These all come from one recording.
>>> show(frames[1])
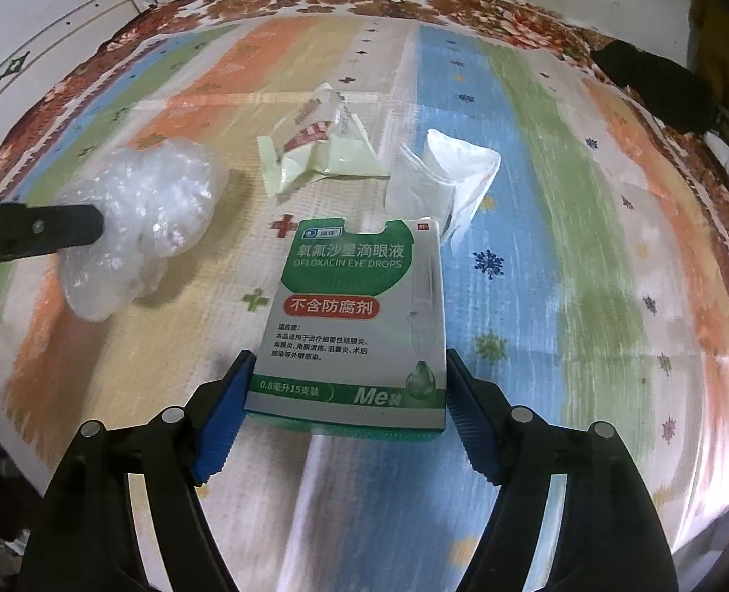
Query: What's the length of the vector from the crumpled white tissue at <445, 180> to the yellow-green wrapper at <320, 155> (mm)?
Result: The crumpled white tissue at <445, 180> and the yellow-green wrapper at <320, 155> are 88 millimeters apart.
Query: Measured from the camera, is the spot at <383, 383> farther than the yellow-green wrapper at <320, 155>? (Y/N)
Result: N.
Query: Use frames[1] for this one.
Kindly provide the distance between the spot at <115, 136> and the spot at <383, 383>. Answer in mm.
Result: The Euclidean distance from the spot at <115, 136> to the spot at <383, 383> measures 428 millimeters.
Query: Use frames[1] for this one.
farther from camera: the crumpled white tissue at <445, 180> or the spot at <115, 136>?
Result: In terms of distance to the camera, between the crumpled white tissue at <445, 180> and the spot at <115, 136> the larger belongs to the spot at <115, 136>.
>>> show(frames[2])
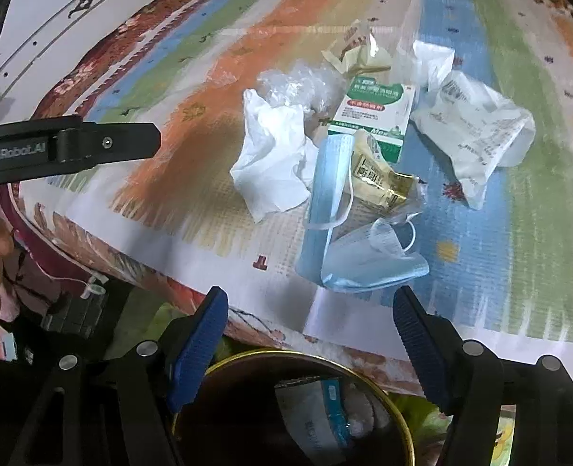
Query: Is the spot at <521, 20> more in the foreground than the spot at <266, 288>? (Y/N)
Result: N.
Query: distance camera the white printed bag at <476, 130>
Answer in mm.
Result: The distance between the lens and the white printed bag at <476, 130> is 185 millimeters.
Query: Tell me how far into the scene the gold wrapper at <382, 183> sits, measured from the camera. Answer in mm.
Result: Relative to the camera, the gold wrapper at <382, 183> sits at a depth of 226 millimeters.
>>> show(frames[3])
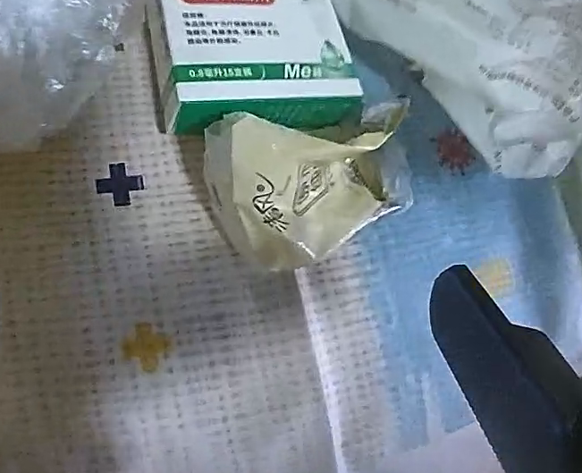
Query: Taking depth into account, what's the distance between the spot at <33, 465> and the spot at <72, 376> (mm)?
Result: The distance of the spot at <33, 465> from the spot at <72, 376> is about 33 millimeters.
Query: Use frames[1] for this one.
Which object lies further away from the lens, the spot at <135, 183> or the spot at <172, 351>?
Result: Of the spot at <135, 183> and the spot at <172, 351>, the one farther from the camera is the spot at <172, 351>.
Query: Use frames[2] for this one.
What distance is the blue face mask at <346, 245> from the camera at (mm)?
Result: The scene depth at the blue face mask at <346, 245> is 221 millimeters.
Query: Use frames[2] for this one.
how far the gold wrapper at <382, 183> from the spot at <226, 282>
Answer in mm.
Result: The vector from the gold wrapper at <382, 183> to the spot at <226, 282> has a length of 155 millimeters.
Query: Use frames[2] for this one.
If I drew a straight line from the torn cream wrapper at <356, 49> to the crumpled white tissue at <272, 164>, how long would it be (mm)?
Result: Going straight from the torn cream wrapper at <356, 49> to the crumpled white tissue at <272, 164> covers 184 millimeters.
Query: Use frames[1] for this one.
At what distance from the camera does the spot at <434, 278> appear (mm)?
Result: The image puts the spot at <434, 278> at a depth of 125 millimeters.
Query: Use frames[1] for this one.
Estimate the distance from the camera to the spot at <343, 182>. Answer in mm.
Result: The scene depth at the spot at <343, 182> is 221 millimeters.
